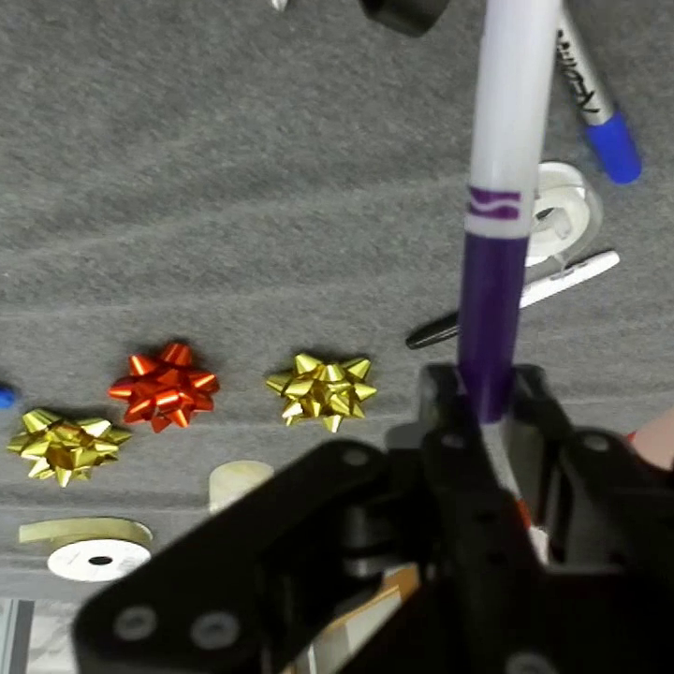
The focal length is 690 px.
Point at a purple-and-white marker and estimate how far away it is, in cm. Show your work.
Pixel: (489, 240)
Opposite edges: (468, 204), (532, 213)
Apparent span = sqrt((532 - 468)^2 + (213 - 204)^2) = 65 px
Physical span ≈ 1.3 cm
Depth = focal length * physical span / apparent span = 690 * 1.3 / 65 = 13.8 cm
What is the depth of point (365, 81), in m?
0.31
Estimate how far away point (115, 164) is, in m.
0.32
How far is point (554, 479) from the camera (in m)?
0.13
